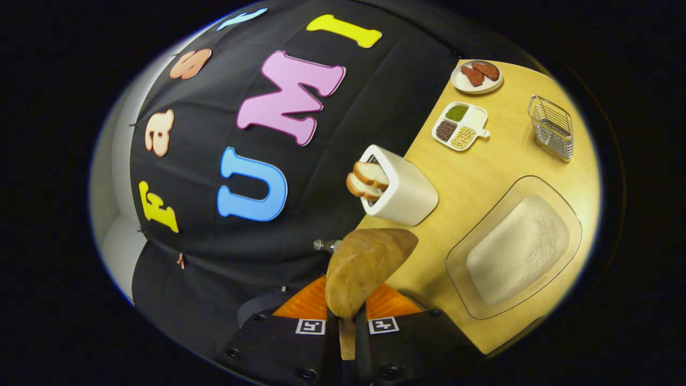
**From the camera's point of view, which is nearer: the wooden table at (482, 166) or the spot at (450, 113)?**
the wooden table at (482, 166)

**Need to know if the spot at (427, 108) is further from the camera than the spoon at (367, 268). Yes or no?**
yes

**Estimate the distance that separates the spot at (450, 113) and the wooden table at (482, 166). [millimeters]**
223 mm

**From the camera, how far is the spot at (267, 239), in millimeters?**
772 mm

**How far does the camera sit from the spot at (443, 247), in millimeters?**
340 mm

